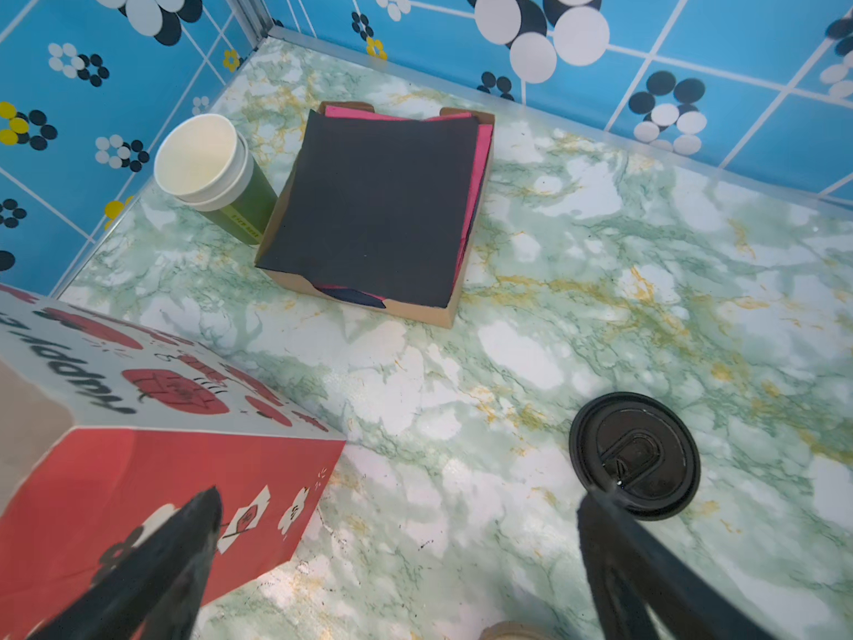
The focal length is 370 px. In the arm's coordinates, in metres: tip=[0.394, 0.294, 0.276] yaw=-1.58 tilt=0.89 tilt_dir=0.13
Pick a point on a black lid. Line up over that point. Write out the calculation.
Black lid: at (634, 448)
Spot straight below the gripper: (438, 488)
Error right in the picture ≈ 0.153 m
Error up in the picture ≈ 0.028 m
Picture right, in the arm's axes = (cos(yaw), sin(yaw)) = (cos(-1.58), sin(-1.58)) = (-0.009, -1.000)
Picture up, in the arm's axes = (-sin(yaw), cos(yaw)) = (1.000, -0.009)
Move = error right × picture right + error up × picture up = 0.153 × (-0.009, -1.000) + 0.028 × (1.000, -0.009) = (0.027, -0.153) m
Goal = tip + move = (0.394, 0.294) + (0.027, -0.153) = (0.421, 0.141) m
Length of the move = √(0.027² + (-0.153)²) = 0.155 m
Lined up already (within 0.02 m)? 0.155 ≥ 0.02, so no
